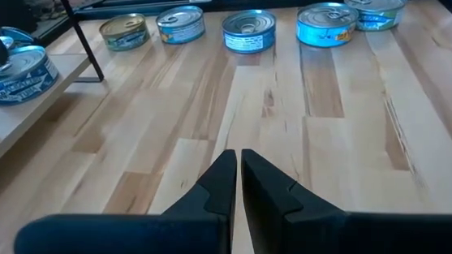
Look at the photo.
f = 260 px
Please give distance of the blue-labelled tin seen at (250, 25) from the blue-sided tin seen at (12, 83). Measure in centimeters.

32.2

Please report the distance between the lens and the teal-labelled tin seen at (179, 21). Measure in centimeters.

45.8

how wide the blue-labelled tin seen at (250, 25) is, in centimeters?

7.8

